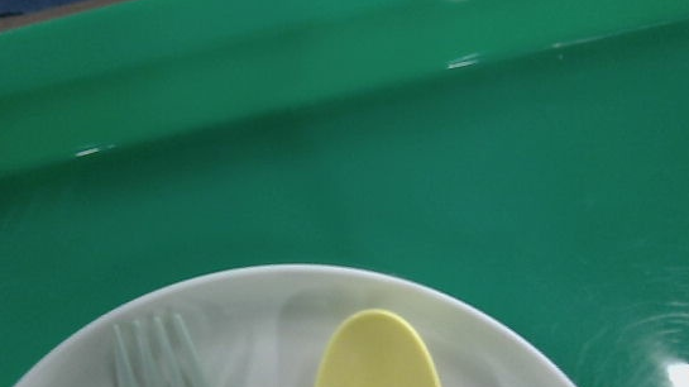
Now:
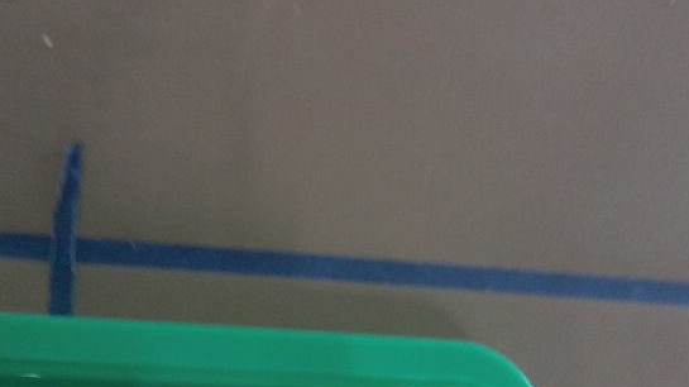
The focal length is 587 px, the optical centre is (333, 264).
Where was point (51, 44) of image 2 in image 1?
out of view
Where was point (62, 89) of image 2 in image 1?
out of view
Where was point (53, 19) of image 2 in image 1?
out of view
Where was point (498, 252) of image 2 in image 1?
out of view
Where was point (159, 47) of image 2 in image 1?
out of view
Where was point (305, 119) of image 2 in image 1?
out of view
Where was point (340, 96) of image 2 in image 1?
out of view
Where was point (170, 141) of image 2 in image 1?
out of view
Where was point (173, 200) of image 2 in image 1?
out of view
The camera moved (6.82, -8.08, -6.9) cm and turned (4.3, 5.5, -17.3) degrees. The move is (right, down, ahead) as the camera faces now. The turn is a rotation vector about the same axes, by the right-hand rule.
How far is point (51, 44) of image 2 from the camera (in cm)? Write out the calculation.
Same point in image 1: out of view, so can't triangulate
Estimated depth: about 23.7 cm
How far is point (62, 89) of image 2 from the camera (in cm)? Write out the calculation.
Same point in image 1: out of view, so can't triangulate
Estimated depth: about 23.7 cm
